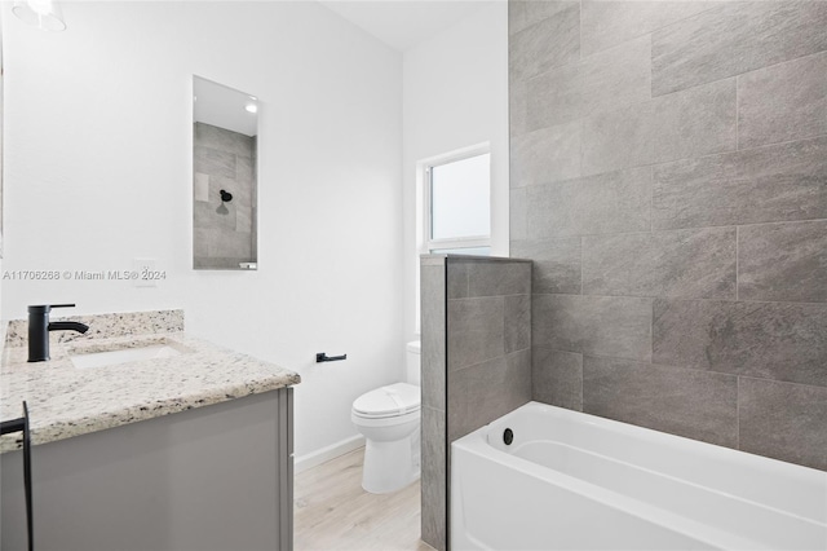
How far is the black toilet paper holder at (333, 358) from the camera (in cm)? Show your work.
Edge pixels: (315, 357), (347, 357)
Actual size ≈ 20.3 cm
Size in the image = 347 - 315 = 32 px
Focal length ≈ 390 px
Depth = focal length × actual size / size in the image = 390 × 20.3 / 32 = 247.4 cm
